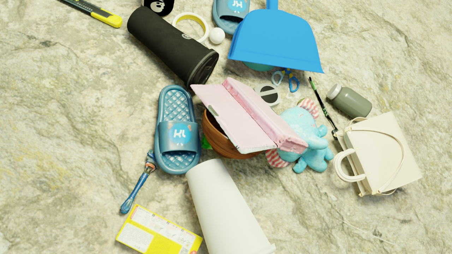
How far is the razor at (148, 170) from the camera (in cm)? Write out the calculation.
Opposite edges: (153, 151), (122, 214)
Real size parallel to the image plane: about 14.3 cm
Size in pixels = sqrt((153 - 122)^2 + (214 - 151)^2) = 70 px
Focal length: about 320 px
Distance = focal length * real size / size in pixels = 320 * 14.3 / 70 = 65.4 cm
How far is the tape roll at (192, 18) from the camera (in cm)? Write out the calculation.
Opposite edges: (175, 16), (207, 36)
Real size parallel to the image plane: about 9.7 cm
Size in pixels = sqrt((207 - 175)^2 + (36 - 16)^2) = 38 px
Distance = focal length * real size / size in pixels = 320 * 9.7 / 38 = 81.7 cm
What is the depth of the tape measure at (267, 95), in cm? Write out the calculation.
Opposite edges: (261, 84), (279, 103)
Real size parallel to the image plane: about 6.6 cm
Size in pixels = sqrt((279 - 261)^2 + (103 - 84)^2) = 26 px
Distance = focal length * real size / size in pixels = 320 * 6.6 / 26 = 81.2 cm
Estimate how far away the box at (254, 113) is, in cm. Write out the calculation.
Opposite edges: (190, 85), (307, 146)
Real size parallel to the image plane: about 27.6 cm
Size in pixels = sqrt((307 - 190)^2 + (146 - 85)^2) = 132 px
Distance = focal length * real size / size in pixels = 320 * 27.6 / 132 = 66.9 cm
